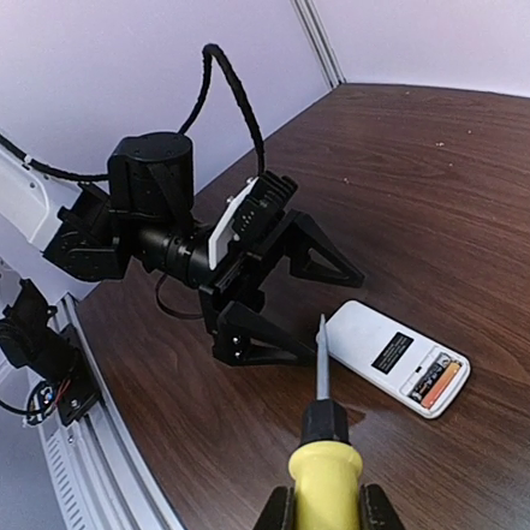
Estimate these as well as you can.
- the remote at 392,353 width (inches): 2.1
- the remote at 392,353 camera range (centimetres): 31.9
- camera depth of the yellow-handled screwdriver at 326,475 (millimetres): 87
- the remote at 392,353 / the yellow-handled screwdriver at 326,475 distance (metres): 0.239
